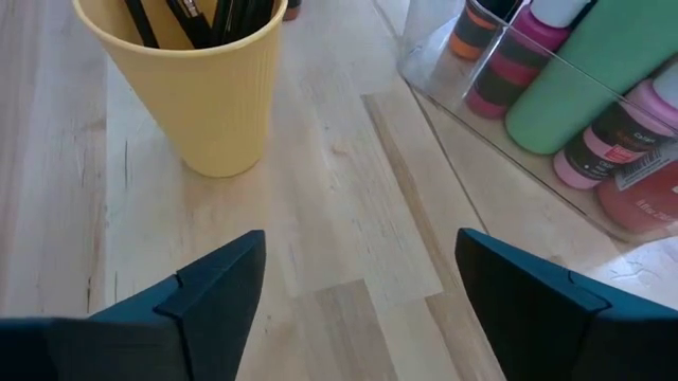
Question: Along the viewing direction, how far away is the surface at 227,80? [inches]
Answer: about 5.6 inches

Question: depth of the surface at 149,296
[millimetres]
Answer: about 64 millimetres

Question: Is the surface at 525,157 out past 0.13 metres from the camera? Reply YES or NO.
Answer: YES

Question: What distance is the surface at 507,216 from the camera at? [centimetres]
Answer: about 23.3 centimetres

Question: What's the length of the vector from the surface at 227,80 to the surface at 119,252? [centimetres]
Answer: about 11.8 centimetres

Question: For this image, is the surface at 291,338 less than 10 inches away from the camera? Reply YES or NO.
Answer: YES

